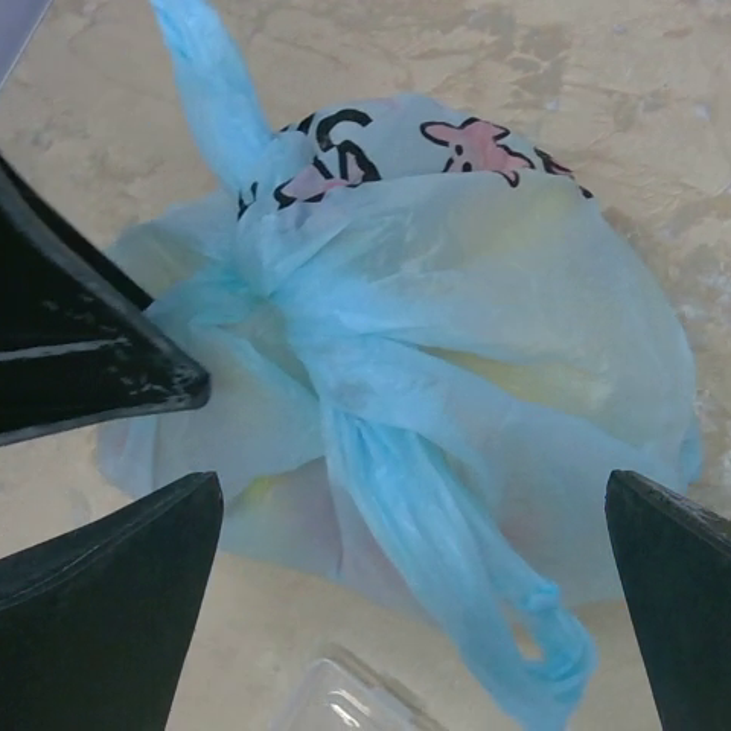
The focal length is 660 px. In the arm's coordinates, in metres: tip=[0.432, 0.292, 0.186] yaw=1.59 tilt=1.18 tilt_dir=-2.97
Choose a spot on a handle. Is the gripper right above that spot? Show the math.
Handle: at (416, 518)
Going straight down, the gripper lands at: (455, 511)
Offset right in the image ≈ -0.011 m
Offset up in the image ≈ -0.002 m
Image right, in the arm's axes = (cos(yaw), sin(yaw)) = (cos(1.59), sin(1.59)) = (-0.019, 1.000)
Image up, in the arm's axes = (-sin(yaw), cos(yaw)) = (-1.000, -0.019)
Move = offset right · image right + offset up · image up = -0.011 · (-0.019, 1.000) + (-0.002) · (-1.000, -0.019) = (0.002, -0.011) m
Target = tip + move = (0.432, 0.292) + (0.002, -0.011) = (0.434, 0.281) m
Distance to move = √(0.002² + (-0.011)²) = 0.011 m
Lined up (within 0.02 m)? 0.011 < 0.02, so yes
